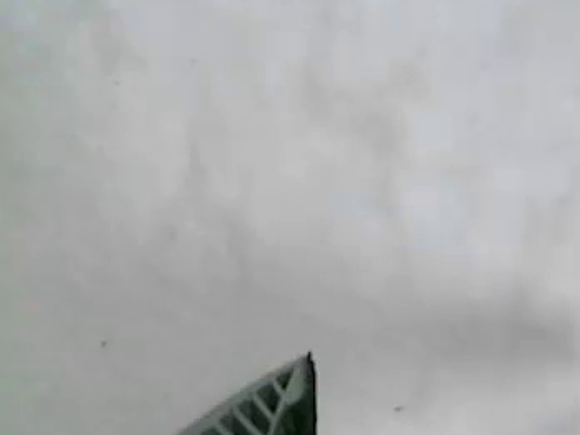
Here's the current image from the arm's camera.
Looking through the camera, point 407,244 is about 0.129 m away.
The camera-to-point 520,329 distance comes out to 0.127 m.
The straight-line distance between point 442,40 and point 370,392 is 0.062 m.
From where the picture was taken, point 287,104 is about 0.130 m away.
